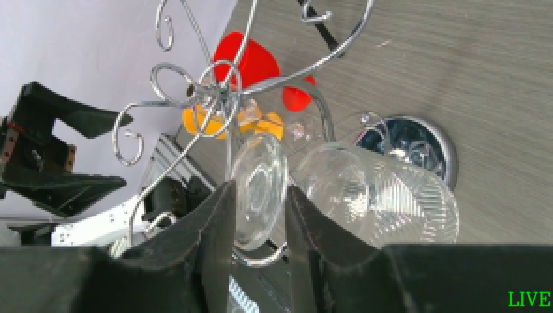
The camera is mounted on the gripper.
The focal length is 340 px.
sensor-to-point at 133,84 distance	80.4 centimeters
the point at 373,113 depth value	50.9 centimeters
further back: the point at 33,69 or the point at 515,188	the point at 33,69
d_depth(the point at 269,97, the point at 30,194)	31.6 centimeters
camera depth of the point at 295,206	11.2 centimeters
